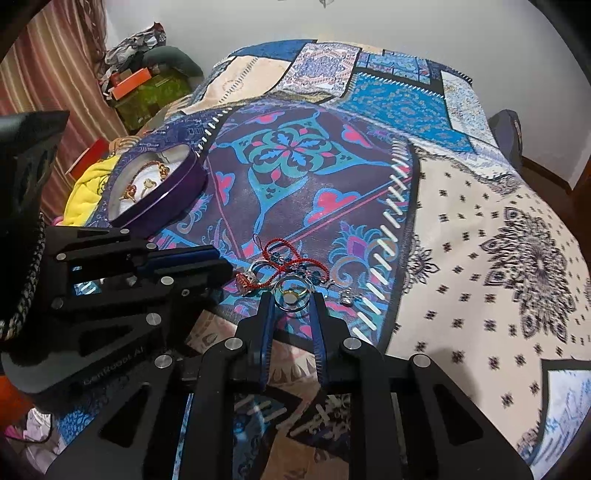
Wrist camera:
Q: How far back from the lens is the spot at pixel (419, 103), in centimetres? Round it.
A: 36 cm.
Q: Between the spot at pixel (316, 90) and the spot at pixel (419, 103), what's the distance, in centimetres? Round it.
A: 22 cm.
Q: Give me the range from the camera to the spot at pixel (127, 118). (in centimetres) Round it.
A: 121 cm.
